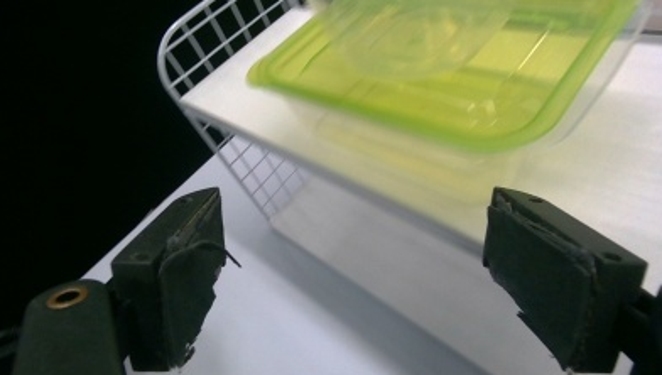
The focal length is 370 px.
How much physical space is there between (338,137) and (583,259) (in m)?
0.162

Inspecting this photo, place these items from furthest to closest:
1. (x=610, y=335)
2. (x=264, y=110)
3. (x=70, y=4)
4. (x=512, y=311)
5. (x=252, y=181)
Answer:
1. (x=70, y=4)
2. (x=252, y=181)
3. (x=512, y=311)
4. (x=264, y=110)
5. (x=610, y=335)

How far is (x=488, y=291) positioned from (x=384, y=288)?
0.301ft

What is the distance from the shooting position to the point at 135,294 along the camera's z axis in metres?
0.067

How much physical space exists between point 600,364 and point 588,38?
0.414ft

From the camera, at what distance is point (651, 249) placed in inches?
5.21

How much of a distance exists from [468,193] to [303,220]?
283 millimetres

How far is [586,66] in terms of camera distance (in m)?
0.128

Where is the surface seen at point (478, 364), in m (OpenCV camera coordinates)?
(0.116, 0.139, 0.287)

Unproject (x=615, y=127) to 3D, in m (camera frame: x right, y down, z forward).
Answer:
(0.128, -0.027, 0.167)

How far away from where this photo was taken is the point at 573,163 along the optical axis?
0.162 m

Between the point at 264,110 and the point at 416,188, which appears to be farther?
the point at 264,110

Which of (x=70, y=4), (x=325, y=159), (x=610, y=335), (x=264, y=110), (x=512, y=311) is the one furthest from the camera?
(x=70, y=4)

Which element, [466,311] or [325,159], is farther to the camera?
[466,311]

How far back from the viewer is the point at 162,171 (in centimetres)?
80.6

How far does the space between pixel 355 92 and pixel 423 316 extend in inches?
9.00

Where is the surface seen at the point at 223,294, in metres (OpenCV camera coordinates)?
(-0.124, 0.124, 0.420)

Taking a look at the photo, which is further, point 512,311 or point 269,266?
point 269,266

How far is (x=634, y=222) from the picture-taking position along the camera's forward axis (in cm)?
14.0

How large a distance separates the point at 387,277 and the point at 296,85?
0.233m

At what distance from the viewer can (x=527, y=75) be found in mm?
147

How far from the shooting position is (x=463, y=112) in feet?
0.470

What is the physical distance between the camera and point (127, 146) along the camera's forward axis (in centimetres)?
74.3
